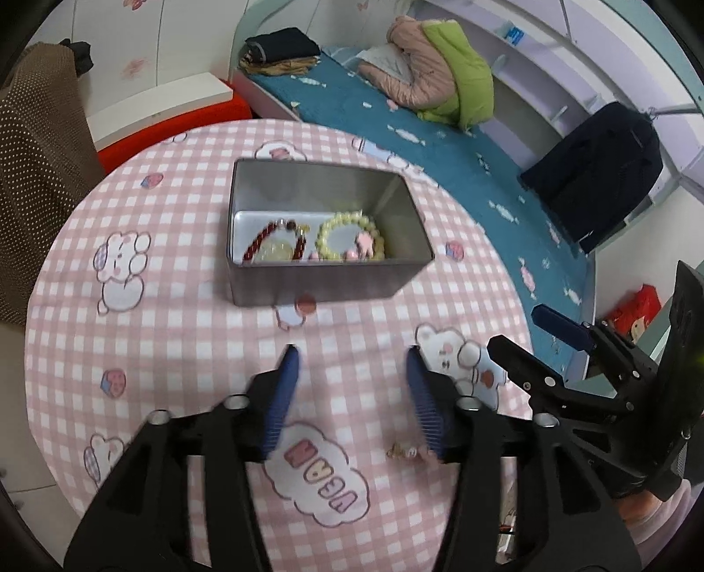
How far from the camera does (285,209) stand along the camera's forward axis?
240 millimetres

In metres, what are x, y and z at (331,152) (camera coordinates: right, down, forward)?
(-0.026, -0.164, 0.310)

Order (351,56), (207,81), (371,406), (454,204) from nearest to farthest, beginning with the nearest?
(371,406)
(454,204)
(207,81)
(351,56)

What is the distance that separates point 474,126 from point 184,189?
66.82 inches

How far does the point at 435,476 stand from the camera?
0.595 feet

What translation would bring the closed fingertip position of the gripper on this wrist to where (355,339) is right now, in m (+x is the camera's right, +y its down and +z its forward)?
(0.003, 0.011, 0.086)

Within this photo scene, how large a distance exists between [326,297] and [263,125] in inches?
9.80

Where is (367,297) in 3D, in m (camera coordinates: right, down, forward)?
(0.012, 0.012, 0.230)

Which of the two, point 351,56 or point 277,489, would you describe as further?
point 351,56

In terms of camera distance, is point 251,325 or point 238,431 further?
point 251,325

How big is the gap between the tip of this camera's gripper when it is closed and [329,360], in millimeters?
77

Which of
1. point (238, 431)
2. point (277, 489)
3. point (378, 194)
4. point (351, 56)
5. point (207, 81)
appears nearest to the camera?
point (238, 431)

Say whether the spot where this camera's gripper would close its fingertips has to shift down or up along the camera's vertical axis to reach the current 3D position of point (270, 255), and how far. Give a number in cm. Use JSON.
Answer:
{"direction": "up", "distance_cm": 5.7}

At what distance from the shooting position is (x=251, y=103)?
0.94 metres

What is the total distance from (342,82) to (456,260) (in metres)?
1.17

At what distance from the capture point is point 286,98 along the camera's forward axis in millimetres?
822

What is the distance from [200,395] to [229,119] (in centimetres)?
110.9

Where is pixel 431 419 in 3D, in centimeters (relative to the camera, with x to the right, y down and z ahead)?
(2.6, 4.5, 7.9)

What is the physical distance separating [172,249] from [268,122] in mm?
214

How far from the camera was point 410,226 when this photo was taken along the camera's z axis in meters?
0.22

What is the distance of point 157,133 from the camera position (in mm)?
674

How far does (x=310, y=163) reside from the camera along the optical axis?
19.5 centimetres

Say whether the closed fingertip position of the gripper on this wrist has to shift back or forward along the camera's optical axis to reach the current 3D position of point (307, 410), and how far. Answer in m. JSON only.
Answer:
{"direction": "forward", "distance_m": 0.048}

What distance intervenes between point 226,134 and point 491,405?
0.43 metres

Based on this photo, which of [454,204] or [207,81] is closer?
[454,204]

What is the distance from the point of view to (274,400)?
8.1cm

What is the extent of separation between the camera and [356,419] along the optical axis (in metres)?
0.19
